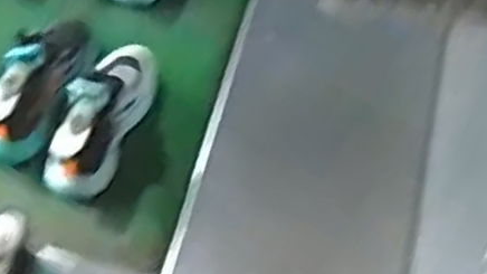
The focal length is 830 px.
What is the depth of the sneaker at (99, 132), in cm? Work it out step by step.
Opposite edges: (138, 44), (57, 196)
Physical size parallel to the image plane ~ 19.6 cm
Size in the image = sqrt((138 - 57)**2 + (196 - 44)**2) = 172 px
Distance from the camera = focal length * physical size / size in the image = 830 * 19.6 / 172 = 94.6 cm
